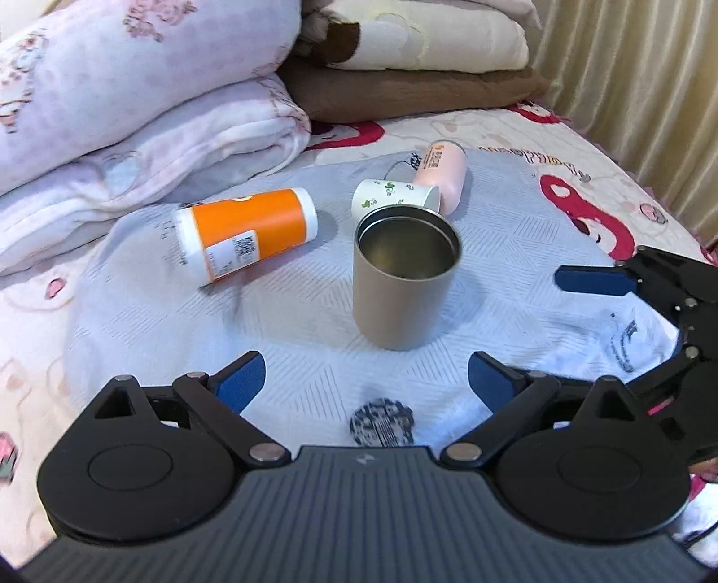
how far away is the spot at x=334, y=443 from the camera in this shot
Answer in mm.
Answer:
Roughly 222 millimetres.
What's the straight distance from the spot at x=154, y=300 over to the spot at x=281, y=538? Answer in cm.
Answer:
Close to 32.2 centimetres.
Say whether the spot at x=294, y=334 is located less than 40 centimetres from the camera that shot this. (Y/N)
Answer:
Y.
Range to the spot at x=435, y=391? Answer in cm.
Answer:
Estimated at 25.0 centimetres.
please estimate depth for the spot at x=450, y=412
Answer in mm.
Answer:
About 235 millimetres.
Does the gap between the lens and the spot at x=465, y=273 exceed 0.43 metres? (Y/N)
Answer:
N.
